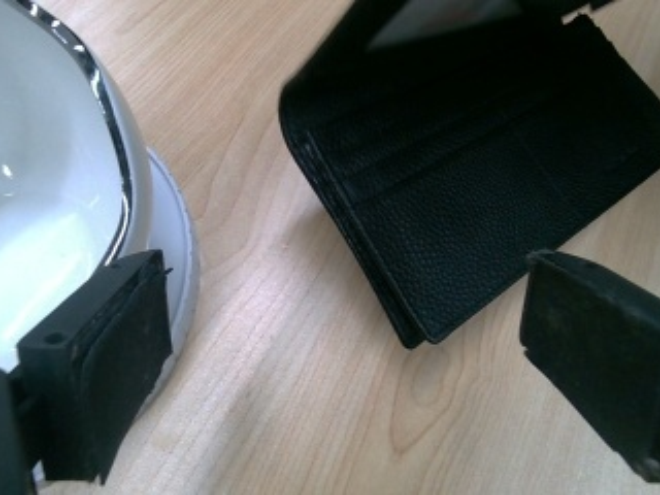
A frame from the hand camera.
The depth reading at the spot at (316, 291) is 7 inches.
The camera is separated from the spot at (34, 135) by 7 inches.
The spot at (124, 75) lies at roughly 9 inches from the camera.
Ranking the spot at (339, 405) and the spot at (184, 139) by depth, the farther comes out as the spot at (184, 139).
